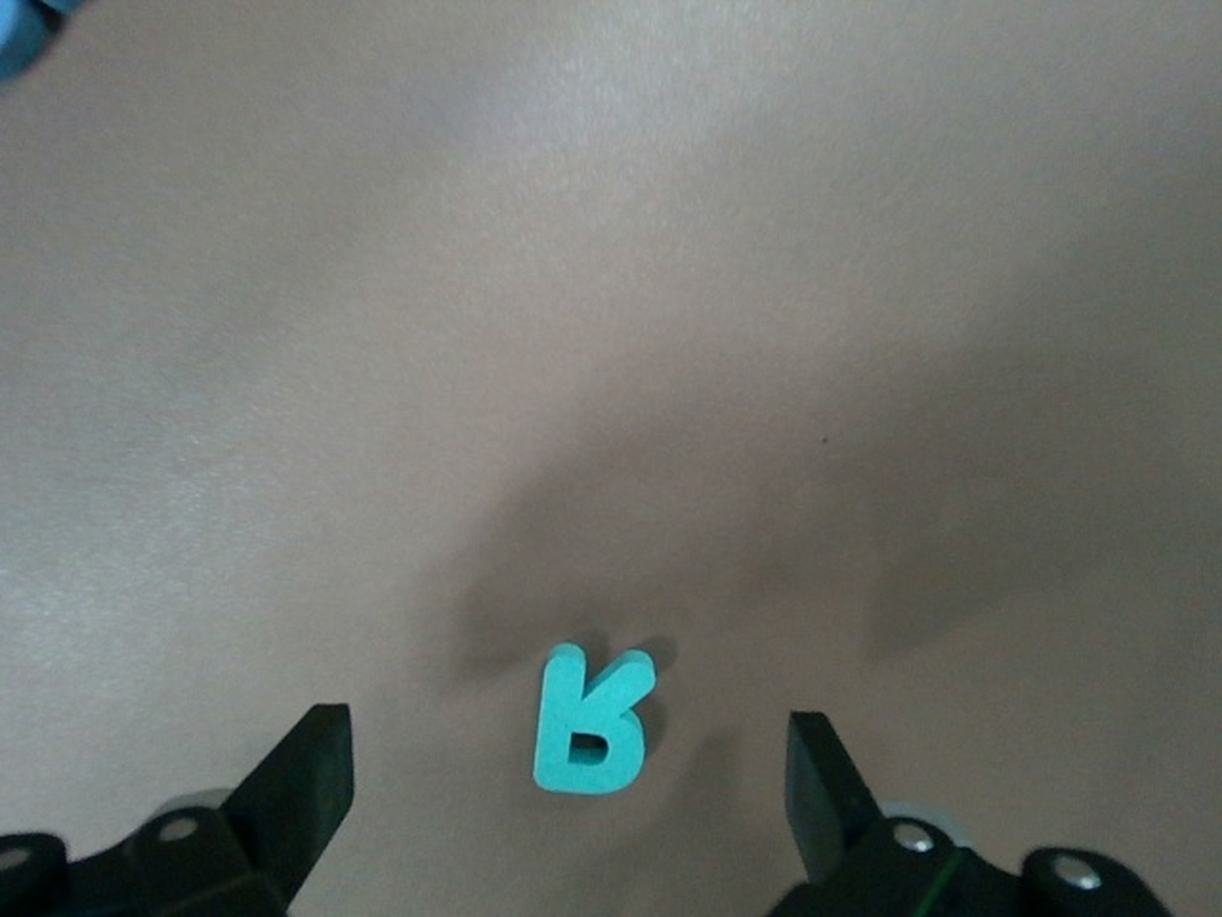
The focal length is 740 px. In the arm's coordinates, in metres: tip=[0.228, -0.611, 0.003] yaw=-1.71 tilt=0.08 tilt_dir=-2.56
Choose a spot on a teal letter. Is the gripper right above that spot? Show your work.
Teal letter: pixel (590, 723)
Spot straight below the gripper: (570, 733)
Gap right in the image: about 0.005 m
Gap up in the image: about 0.002 m
Image right, in the arm's axes = (cos(yaw), sin(yaw)) = (cos(-1.71), sin(-1.71)) = (-0.139, -0.990)
Image up, in the arm's axes = (-sin(yaw), cos(yaw)) = (0.990, -0.139)
Move = gap right * image right + gap up * image up = 0.005 * (-0.139, -0.990) + 0.002 * (0.990, -0.139) = (0.001, -0.005) m
New position = tip + move = (0.228, -0.611) + (0.001, -0.005) = (0.229, -0.616) m
Distance to move = sqrt(0.001^2 + (-0.005)^2) = 0.005 m
Lined up (within 0.02 m)? 0.005 < 0.02, so yes
